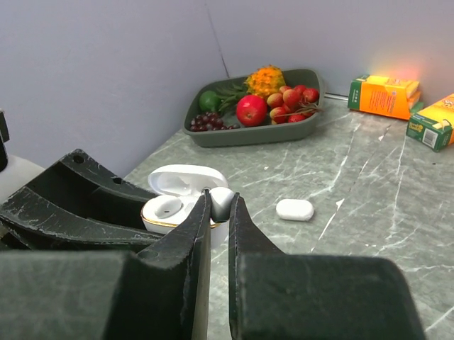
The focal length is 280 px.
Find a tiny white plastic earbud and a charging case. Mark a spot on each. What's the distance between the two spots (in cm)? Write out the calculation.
Tiny white plastic earbud: at (169, 205), depth ≈ 17.2 cm
Charging case: at (181, 180), depth ≈ 18.0 cm
Difference across the image ≈ 1.6 cm
Depth difference = 18.0 - 17.2 = 0.8 cm
Distance = √(difference across the image² + depth difference²) = √(1.6² + 0.8²) = 1.8 cm
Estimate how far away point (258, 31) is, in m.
0.774
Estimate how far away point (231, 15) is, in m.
0.786
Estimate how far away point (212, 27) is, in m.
0.849
